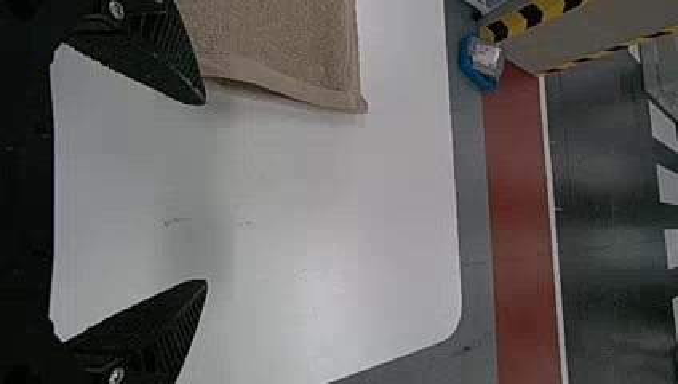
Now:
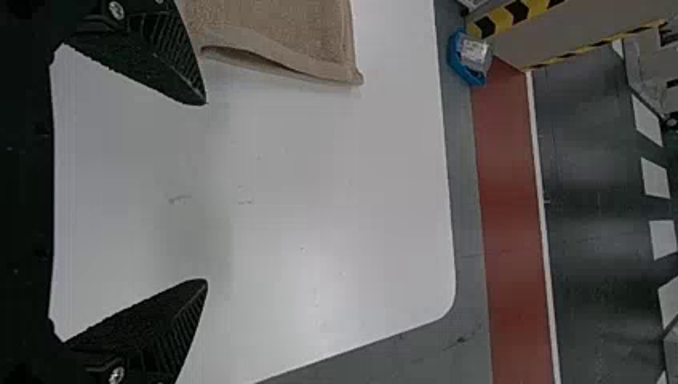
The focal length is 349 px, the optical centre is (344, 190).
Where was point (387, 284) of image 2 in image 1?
[391, 305]
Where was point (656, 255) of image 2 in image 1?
[670, 264]
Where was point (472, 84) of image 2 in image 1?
[484, 88]
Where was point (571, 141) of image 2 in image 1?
[584, 147]
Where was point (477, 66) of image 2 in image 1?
[489, 70]
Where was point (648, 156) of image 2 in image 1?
[664, 162]
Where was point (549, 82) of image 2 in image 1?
[562, 88]
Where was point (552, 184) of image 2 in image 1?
[564, 191]
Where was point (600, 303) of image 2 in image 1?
[611, 313]
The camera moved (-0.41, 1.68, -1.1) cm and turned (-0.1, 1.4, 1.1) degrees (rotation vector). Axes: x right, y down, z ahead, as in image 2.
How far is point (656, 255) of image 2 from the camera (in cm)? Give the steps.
Same point in image 1: (670, 264)
Lens distortion: small
With the camera's turn undone = (670, 264) rotated by (0.1, -1.4, -1.1) degrees = (656, 256)
Disparity in y = 256 - 255 = 1 px, too small to triangulate
Estimated depth: about 502.6 cm
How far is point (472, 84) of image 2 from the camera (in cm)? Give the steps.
Same point in image 1: (484, 88)
Lens distortion: small
With the camera's turn undone = (484, 88) rotated by (0.1, -1.4, -1.1) degrees = (472, 86)
Disparity in y = 86 - 84 = 2 px, too small to triangulate
Estimated depth: about 208.5 cm
